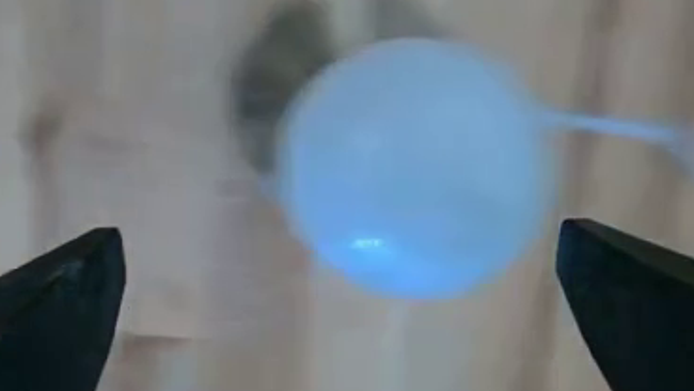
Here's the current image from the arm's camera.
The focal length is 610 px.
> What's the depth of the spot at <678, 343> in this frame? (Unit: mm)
Approximately 85 mm
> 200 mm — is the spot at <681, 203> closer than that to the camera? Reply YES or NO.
NO
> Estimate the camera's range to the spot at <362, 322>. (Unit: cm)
Approximately 30.2 cm
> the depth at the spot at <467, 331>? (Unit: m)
Approximately 0.309 m
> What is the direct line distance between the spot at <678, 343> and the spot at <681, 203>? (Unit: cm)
Approximately 24.4 cm
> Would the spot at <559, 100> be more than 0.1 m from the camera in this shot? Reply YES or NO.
YES
